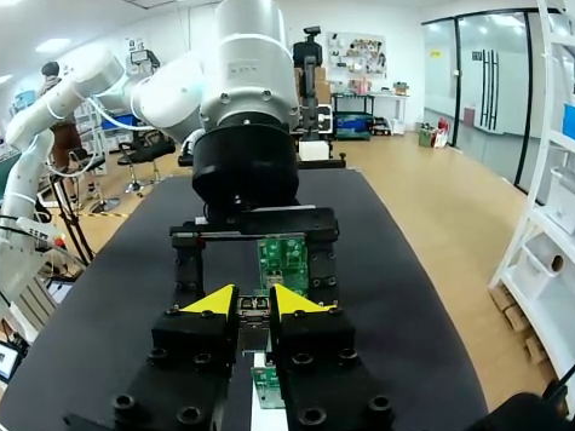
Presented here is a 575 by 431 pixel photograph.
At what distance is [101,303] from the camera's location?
351 millimetres

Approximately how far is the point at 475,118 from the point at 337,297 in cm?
435.4

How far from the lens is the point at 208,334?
0.071m

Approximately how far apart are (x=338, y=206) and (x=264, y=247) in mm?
387

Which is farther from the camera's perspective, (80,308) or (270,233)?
(80,308)

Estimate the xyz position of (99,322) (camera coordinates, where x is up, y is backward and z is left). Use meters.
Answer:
(-0.190, -0.315, 0.305)

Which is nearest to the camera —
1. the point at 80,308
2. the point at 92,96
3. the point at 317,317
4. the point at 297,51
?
the point at 317,317

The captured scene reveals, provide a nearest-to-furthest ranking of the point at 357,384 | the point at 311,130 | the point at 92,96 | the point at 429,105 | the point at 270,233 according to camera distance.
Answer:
the point at 357,384
the point at 270,233
the point at 92,96
the point at 311,130
the point at 429,105

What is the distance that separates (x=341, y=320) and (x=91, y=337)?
1.377 ft

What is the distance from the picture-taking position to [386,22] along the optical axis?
3286 millimetres

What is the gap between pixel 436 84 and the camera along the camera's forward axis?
3.615 meters

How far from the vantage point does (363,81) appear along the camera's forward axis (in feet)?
12.415

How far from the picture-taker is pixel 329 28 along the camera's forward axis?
334.1 centimetres

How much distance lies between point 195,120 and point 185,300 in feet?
0.693

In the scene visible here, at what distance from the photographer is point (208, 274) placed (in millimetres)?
439

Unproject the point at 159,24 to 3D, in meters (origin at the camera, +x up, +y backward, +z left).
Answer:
(3.306, -3.101, 2.171)

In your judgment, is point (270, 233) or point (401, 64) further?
point (401, 64)

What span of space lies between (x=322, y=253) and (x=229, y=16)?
0.836ft

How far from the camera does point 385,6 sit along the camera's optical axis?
3.132 metres

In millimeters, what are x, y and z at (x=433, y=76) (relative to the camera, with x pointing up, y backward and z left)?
(2428, -3599, -2753)

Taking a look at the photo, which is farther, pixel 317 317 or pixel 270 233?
pixel 270 233

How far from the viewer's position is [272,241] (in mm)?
279

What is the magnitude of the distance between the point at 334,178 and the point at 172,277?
1.801ft
